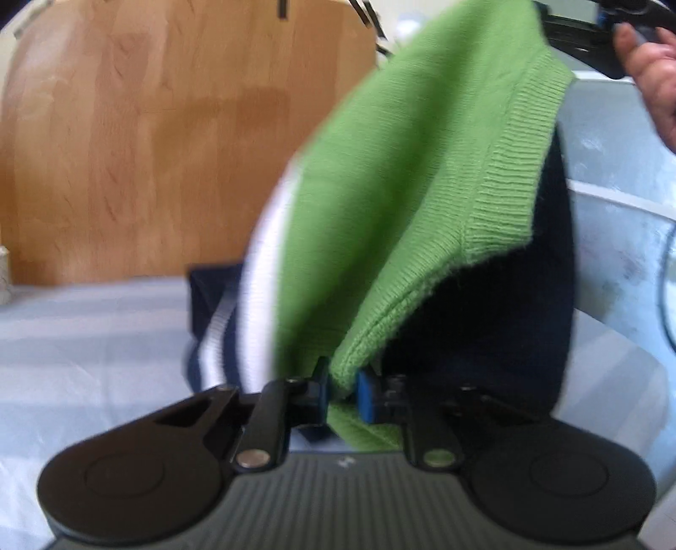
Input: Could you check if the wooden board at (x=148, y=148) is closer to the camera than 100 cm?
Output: Yes.
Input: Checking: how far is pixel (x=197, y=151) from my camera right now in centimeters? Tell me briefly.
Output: Roughly 45.9 cm.
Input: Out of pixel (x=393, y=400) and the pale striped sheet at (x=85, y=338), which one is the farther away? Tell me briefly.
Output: The pale striped sheet at (x=85, y=338) is deeper.
